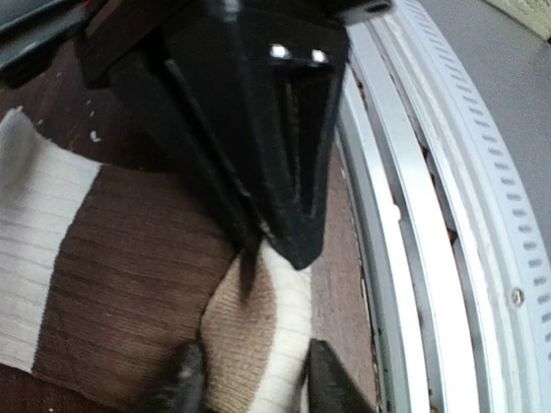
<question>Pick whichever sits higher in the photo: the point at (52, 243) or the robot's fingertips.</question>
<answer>The point at (52, 243).</answer>
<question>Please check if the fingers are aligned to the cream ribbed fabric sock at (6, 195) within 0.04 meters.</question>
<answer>no</answer>
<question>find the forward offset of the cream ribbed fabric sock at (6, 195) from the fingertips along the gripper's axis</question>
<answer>Approximately 2.6 centimeters.</answer>
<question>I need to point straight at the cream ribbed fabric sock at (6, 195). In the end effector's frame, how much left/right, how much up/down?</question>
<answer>9.5 centimeters left, 4.1 centimeters up.</answer>
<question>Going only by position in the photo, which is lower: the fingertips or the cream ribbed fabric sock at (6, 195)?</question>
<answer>The fingertips.</answer>
